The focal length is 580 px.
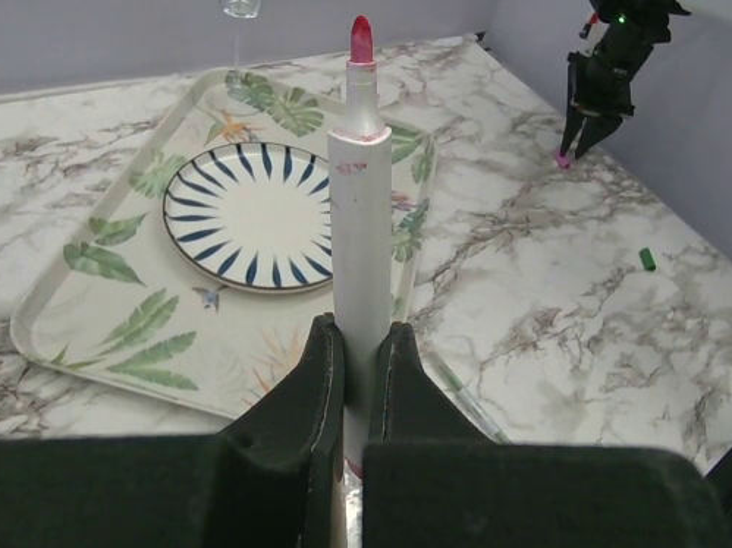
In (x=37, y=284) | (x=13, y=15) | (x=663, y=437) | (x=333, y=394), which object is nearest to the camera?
(x=333, y=394)

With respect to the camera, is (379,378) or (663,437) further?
(663,437)

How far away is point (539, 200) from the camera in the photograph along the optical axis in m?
0.726

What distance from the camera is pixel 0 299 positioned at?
0.484 m

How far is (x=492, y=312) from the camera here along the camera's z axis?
58.8cm

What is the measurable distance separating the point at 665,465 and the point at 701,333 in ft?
2.321

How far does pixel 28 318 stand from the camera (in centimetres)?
47.0

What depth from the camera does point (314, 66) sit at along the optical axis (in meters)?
0.808

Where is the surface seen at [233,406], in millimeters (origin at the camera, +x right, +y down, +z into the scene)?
(-104, 105, 463)

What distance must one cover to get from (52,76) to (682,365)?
30.16 inches

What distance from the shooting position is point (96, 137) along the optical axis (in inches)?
24.61

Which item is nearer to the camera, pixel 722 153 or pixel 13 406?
pixel 13 406

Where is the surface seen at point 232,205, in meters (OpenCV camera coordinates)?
(-0.133, -0.069, 0.582)

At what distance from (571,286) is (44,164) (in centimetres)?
56.9

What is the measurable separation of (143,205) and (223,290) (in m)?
0.129

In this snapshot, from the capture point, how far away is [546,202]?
2.379 feet

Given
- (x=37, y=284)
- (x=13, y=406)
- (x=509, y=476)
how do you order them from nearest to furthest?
(x=509, y=476) < (x=13, y=406) < (x=37, y=284)

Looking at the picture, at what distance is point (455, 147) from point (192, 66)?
1.165ft

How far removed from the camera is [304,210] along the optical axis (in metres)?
0.600

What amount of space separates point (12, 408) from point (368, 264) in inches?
16.51

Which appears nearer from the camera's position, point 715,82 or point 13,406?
point 13,406

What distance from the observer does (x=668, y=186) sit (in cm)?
82.0

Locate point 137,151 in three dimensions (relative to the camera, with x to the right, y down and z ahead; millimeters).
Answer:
(-236, -127, 603)
